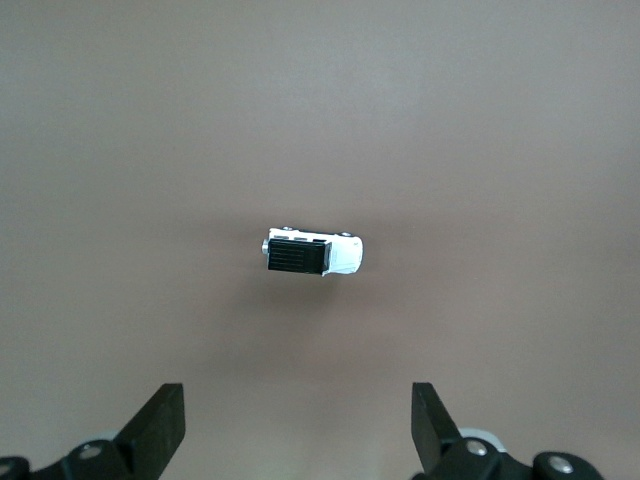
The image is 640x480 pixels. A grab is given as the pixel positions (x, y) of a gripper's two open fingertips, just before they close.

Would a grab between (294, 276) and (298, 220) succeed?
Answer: Yes

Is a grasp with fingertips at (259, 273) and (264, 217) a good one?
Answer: No

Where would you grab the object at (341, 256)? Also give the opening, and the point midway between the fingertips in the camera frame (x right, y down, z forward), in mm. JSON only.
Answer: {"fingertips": [[304, 275], [328, 225]], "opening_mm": 76, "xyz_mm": [-10, 9, 519]}

